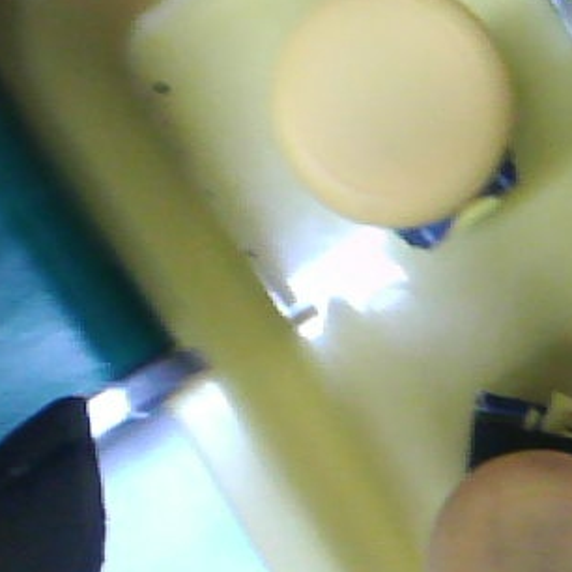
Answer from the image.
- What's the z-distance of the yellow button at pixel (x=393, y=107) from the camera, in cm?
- 14.2cm
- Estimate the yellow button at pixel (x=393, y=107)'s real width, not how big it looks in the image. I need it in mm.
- 38mm
